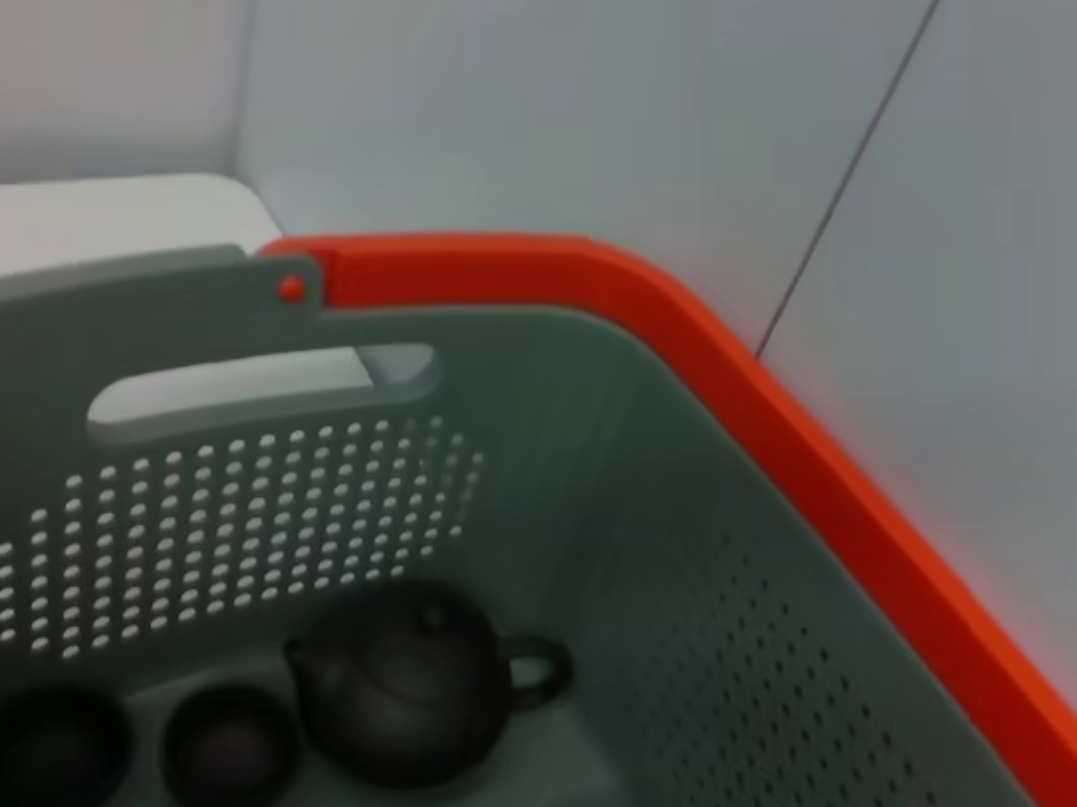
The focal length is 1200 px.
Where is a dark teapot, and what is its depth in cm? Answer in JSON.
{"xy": [421, 685], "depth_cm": 42.3}
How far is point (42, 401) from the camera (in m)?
0.338
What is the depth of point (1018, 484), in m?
0.324
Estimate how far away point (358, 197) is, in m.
0.611
